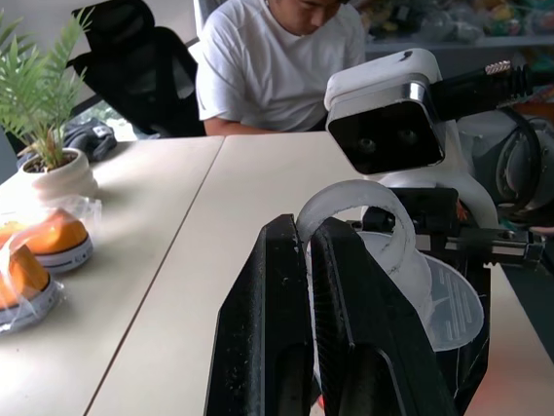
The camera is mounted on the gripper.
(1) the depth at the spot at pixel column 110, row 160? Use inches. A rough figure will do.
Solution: 28
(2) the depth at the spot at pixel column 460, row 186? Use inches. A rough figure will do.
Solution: 8
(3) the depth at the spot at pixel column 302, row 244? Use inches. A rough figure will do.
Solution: 4
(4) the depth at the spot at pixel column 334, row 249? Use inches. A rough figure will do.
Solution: 3
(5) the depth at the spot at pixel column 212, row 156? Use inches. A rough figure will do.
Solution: 27
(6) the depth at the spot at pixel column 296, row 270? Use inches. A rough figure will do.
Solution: 3
